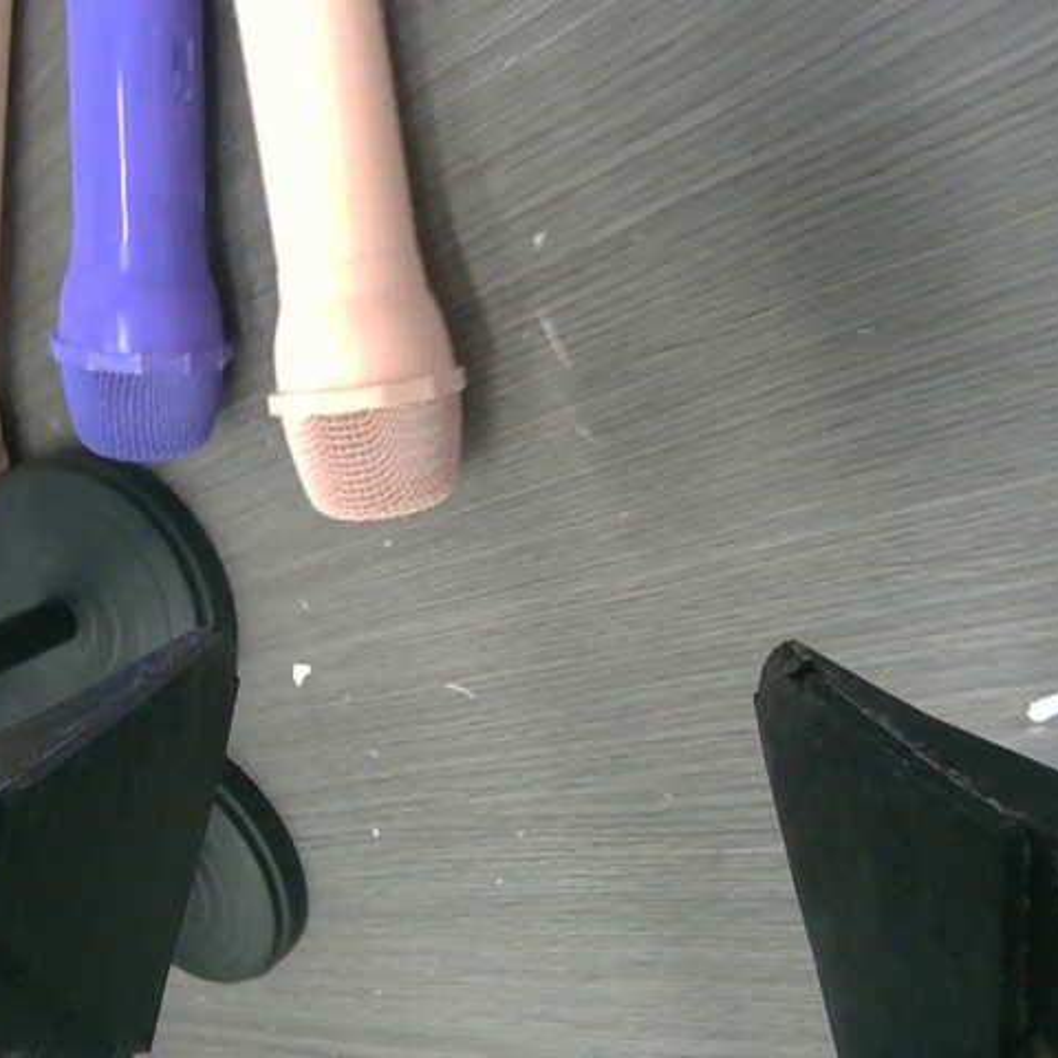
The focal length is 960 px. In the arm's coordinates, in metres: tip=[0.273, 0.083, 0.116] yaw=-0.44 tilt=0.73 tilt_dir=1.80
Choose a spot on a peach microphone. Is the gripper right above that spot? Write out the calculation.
Peach microphone: at (369, 375)
Where the gripper would land: (704, 492)
Offset right in the image ~ -0.070 m
Offset up in the image ~ 0.030 m
Image right, in the arm's axes = (cos(yaw), sin(yaw)) = (cos(-0.44), sin(-0.44)) = (0.905, -0.426)
Image up, in the arm's axes = (-sin(yaw), cos(yaw)) = (0.426, 0.905)
Move = offset right * image right + offset up * image up = -0.070 * (0.905, -0.426) + 0.030 * (0.426, 0.905) = (-0.051, 0.057) m
New position = tip + move = (0.273, 0.083) + (-0.051, 0.057) = (0.222, 0.140) m
Length of the move = sqrt((-0.051)**2 + 0.057**2) = 0.076 m
Lined up (within 0.02 m)? 0.076 >= 0.02, so no
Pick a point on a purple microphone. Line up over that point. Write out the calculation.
Purple microphone: at (135, 340)
Where the gripper would land: (704, 492)
Offset right in the image ~ -0.147 m
Offset up in the image ~ 0.035 m
Image right, in the arm's axes = (cos(yaw), sin(yaw)) = (cos(-0.44), sin(-0.44)) = (0.905, -0.426)
Image up, in the arm's axes = (-sin(yaw), cos(yaw)) = (0.426, 0.905)
Move = offset right * image right + offset up * image up = -0.147 * (0.905, -0.426) + 0.035 * (0.426, 0.905) = (-0.118, 0.094) m
New position = tip + move = (0.273, 0.083) + (-0.118, 0.094) = (0.155, 0.177) m
Length of the move = sqrt((-0.118)**2 + 0.094**2) = 0.151 m
Lined up to begin with (within 0.02 m)? 0.151 >= 0.02, so no
